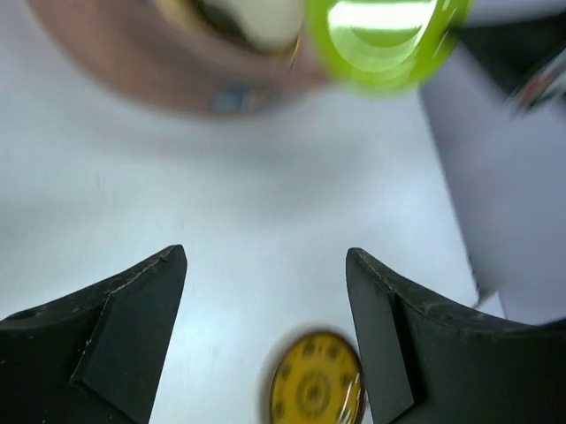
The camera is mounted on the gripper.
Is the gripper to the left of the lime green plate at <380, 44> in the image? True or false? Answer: true
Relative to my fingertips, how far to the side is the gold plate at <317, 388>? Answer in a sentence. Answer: Compared with the fingertips, the gold plate at <317, 388> sits off to the side by 0.055 meters to the right.
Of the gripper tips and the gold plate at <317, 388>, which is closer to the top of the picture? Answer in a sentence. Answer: The gripper tips are nearer the top of the picture than the gold plate at <317, 388>.
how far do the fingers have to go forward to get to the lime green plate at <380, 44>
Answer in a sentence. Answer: To be level with the lime green plate at <380, 44>, the gripper must still advance 0.201 meters.
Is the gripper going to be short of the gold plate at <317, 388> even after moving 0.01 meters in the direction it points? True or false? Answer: true
